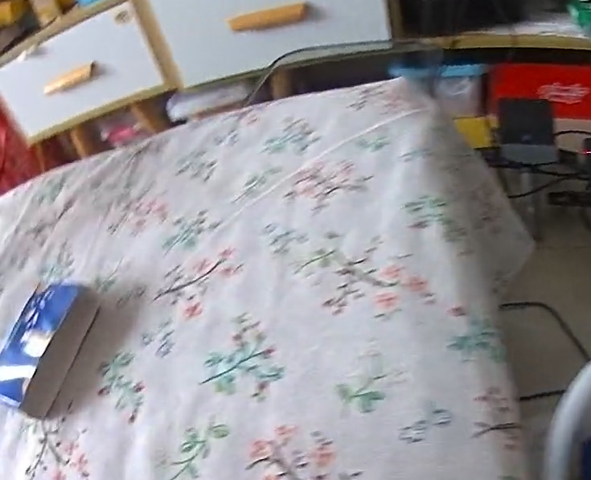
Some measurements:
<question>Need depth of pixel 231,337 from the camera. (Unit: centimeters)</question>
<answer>27.7 cm</answer>
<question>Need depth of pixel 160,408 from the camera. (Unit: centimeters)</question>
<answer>25.9 cm</answer>
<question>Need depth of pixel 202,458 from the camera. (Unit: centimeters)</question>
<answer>23.0 cm</answer>
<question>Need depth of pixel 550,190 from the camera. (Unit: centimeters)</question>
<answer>67.2 cm</answer>
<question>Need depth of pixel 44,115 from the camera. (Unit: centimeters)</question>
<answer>92.6 cm</answer>
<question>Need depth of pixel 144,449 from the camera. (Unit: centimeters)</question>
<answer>24.4 cm</answer>
